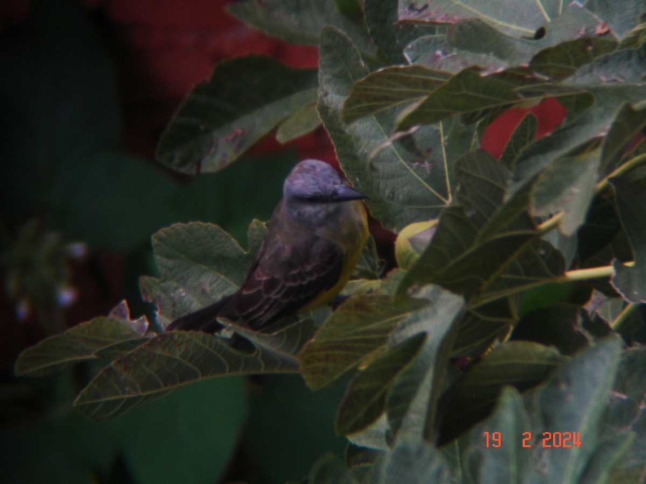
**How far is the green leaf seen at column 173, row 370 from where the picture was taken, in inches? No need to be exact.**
about 15 in

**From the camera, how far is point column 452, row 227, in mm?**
about 347 mm

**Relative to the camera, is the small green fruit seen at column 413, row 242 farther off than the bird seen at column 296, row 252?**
no

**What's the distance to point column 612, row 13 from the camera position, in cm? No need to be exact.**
about 38 cm

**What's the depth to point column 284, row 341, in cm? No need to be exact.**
about 40 cm

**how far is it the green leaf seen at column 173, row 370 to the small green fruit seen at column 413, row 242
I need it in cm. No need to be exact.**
about 11 cm

